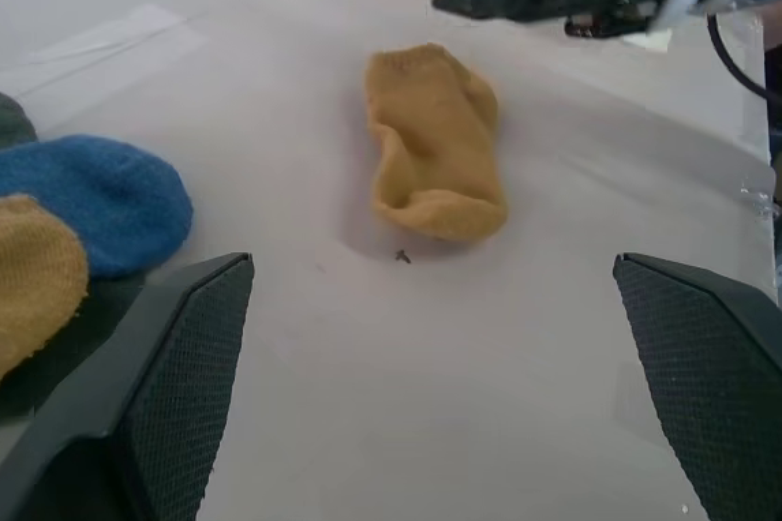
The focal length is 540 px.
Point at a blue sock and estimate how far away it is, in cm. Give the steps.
Location: (120, 198)
Endpoints: (0, 151), (179, 245)
Size in the image = √((179 - 0)² + (245 - 151)²) = 202 px
True size ≈ 7.3 cm
Distance = focal length × true size / size in the image = 540 × 7.3 / 202 = 19.5 cm
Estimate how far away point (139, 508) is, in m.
0.061
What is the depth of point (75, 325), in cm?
17.4
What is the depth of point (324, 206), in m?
0.251
